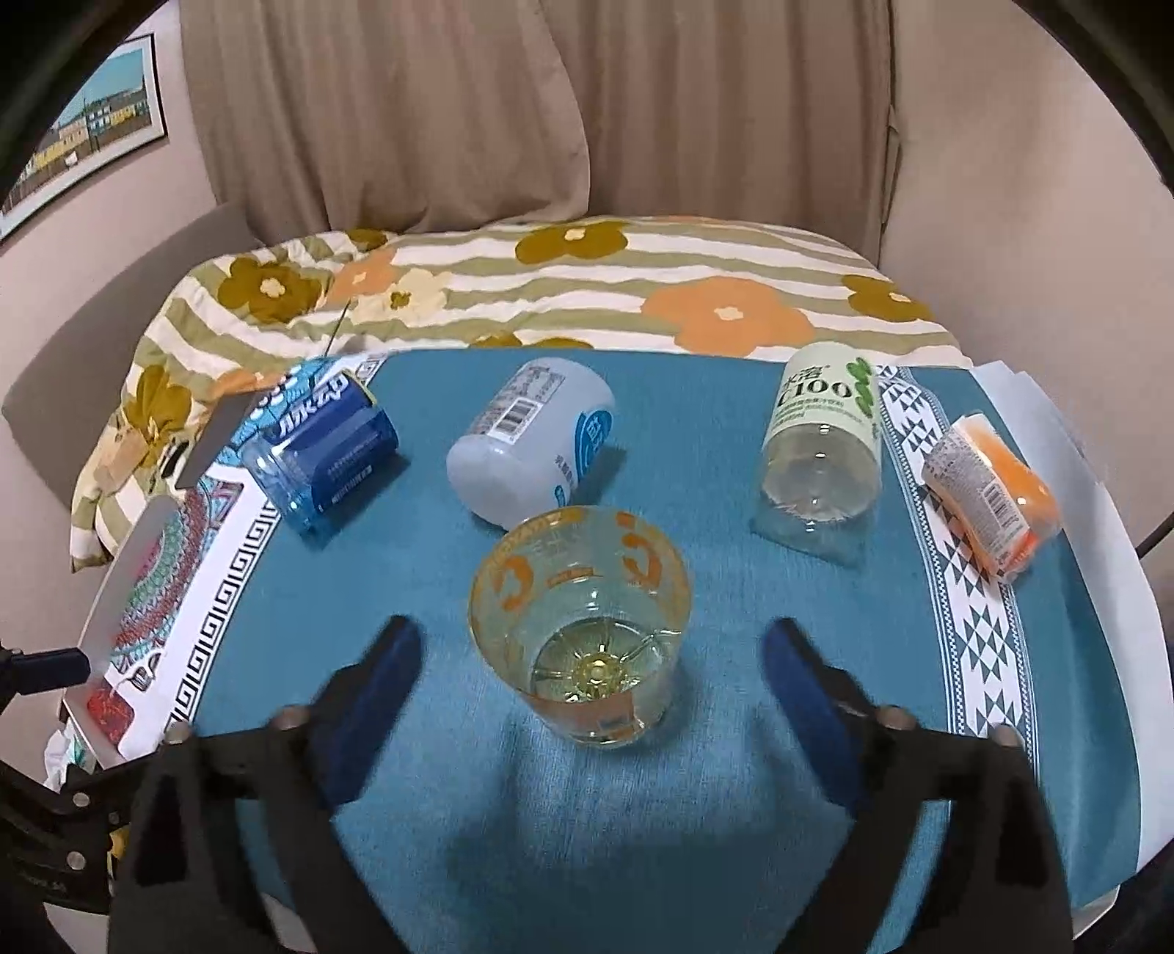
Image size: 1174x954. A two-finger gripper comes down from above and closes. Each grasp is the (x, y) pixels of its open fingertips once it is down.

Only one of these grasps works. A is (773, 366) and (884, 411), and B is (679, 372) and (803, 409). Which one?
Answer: A

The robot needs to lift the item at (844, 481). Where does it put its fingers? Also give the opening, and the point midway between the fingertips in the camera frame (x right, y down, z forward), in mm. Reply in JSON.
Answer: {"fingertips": [[752, 409], [887, 450]], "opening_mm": 79, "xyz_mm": [125, -38, 215]}

